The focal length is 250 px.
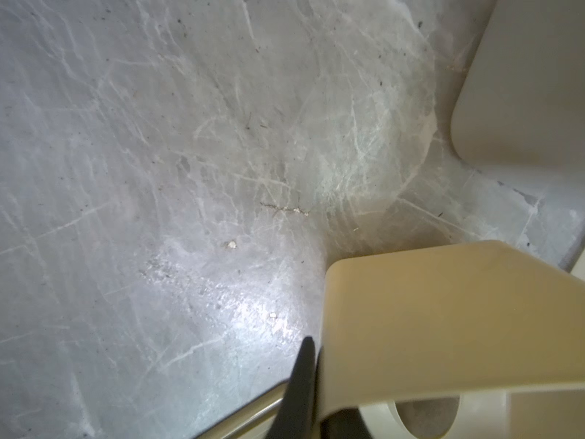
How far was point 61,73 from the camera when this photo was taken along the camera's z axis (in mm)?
123

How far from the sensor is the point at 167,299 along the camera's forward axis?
15.1 cm

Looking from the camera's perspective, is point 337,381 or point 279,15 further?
point 279,15

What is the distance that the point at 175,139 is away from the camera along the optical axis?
0.433 feet

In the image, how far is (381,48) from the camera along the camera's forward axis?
0.420ft

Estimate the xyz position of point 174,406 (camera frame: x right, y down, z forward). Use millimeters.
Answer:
(-75, 113, 168)

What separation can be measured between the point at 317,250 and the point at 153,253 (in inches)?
3.65

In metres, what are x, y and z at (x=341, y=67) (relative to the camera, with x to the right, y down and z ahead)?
(0.027, -0.077, 0.129)

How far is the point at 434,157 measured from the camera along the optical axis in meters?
0.144

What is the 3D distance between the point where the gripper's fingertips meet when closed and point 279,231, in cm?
6.8

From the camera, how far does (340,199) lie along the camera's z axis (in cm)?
14.5

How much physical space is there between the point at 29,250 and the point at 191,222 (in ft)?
0.265

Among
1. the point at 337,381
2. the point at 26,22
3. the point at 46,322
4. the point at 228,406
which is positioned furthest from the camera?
the point at 228,406

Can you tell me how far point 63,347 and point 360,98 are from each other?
0.214 metres

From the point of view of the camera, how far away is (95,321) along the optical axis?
0.496ft

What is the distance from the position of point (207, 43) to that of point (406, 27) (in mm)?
105

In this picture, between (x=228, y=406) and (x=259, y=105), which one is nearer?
(x=259, y=105)

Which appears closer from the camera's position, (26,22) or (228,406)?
(26,22)

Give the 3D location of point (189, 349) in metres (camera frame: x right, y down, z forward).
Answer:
(-0.063, 0.075, 0.160)

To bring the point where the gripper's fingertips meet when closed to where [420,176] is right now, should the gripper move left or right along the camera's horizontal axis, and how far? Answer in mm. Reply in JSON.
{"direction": "right", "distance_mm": 71}

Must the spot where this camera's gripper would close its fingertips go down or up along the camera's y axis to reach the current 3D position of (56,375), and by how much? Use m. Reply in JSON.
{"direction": "down", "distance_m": 0.036}

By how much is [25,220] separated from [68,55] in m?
0.079

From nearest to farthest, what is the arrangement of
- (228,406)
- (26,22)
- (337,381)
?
(337,381), (26,22), (228,406)

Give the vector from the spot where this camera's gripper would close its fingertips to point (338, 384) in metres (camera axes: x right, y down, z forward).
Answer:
(0.004, -0.004, -0.026)

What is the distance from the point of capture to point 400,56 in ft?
0.424

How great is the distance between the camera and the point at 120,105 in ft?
0.416

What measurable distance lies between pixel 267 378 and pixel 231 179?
0.412 ft
